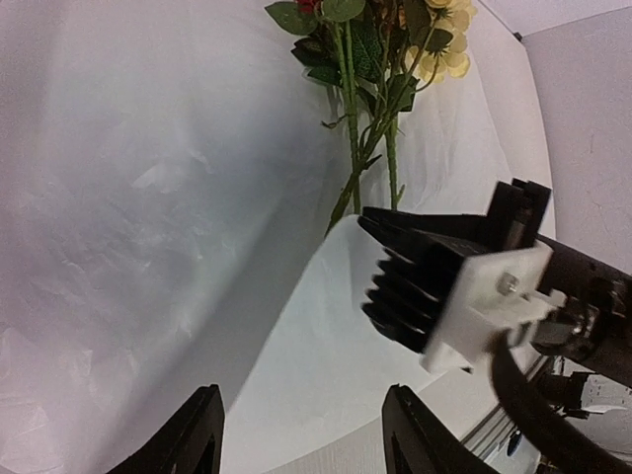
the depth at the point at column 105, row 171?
15.4 cm
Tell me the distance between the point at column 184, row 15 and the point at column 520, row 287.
24.8 cm
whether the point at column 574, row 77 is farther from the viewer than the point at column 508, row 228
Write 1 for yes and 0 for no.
1
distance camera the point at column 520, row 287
13.3 cm
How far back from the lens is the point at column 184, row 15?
17.8 cm
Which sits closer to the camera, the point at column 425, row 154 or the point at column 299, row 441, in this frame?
The point at column 299, row 441
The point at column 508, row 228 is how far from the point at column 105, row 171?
21.1 cm
